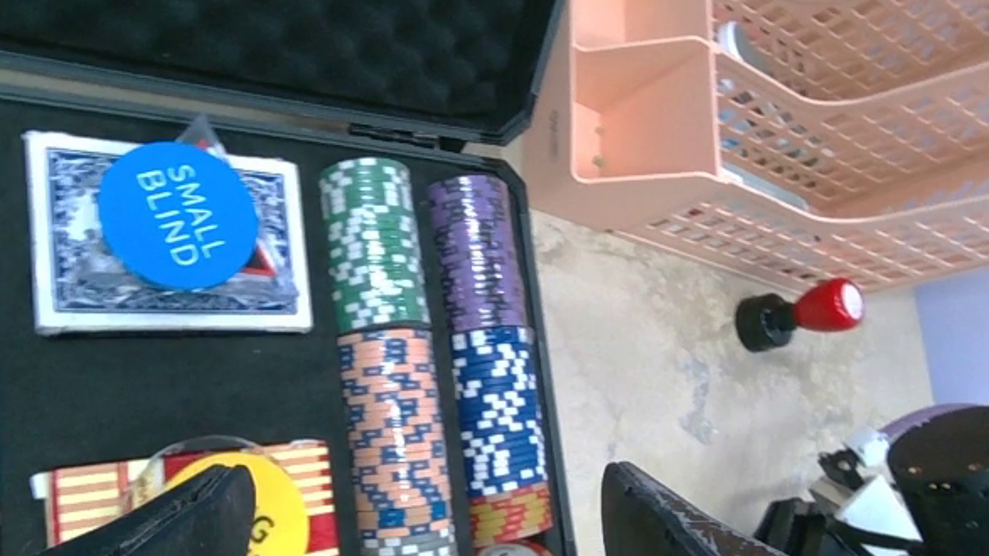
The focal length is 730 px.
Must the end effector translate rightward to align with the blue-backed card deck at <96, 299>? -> No.
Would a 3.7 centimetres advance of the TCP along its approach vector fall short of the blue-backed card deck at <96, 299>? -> Yes.
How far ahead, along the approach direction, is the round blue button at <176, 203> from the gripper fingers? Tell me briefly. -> Approx. 11.1 centimetres.
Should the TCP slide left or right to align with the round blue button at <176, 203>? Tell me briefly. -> Looks like left.
